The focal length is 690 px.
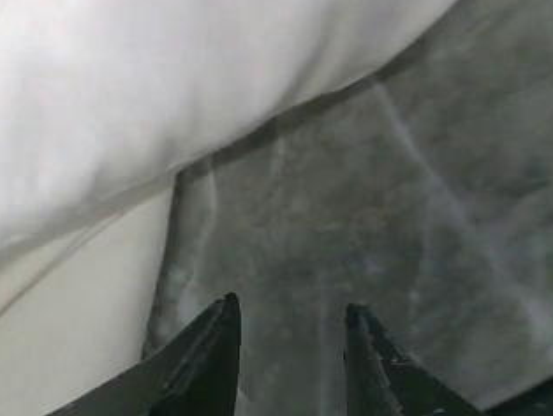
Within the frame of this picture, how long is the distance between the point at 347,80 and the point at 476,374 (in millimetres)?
87

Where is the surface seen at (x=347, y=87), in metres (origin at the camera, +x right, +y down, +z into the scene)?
(0.018, -0.029, 0.169)

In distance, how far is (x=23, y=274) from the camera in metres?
0.16

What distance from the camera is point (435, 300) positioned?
0.18m

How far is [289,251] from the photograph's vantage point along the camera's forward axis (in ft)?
0.57

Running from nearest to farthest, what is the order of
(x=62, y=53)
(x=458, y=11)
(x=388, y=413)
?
1. (x=388, y=413)
2. (x=62, y=53)
3. (x=458, y=11)

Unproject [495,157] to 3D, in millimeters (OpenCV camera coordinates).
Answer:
(56, -13, 175)

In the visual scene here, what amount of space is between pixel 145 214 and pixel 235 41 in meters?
0.05

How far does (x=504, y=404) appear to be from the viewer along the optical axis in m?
0.19

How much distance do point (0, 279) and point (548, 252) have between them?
5.40 inches

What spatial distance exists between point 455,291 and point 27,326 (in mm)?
108

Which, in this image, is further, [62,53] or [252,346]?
[252,346]

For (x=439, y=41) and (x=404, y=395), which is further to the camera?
(x=439, y=41)

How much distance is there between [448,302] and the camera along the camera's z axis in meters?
0.18

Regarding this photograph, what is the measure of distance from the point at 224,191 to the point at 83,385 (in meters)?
0.06

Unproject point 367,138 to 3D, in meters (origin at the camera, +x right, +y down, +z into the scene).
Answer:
(0.023, -0.017, 0.171)

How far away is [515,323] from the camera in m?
0.18

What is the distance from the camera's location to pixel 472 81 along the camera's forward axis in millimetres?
171

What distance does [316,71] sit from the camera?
0.488 feet

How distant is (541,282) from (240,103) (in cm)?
9.7

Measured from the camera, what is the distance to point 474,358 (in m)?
0.18

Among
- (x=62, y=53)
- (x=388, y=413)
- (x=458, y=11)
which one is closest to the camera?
(x=388, y=413)

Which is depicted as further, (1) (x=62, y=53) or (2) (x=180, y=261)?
(2) (x=180, y=261)
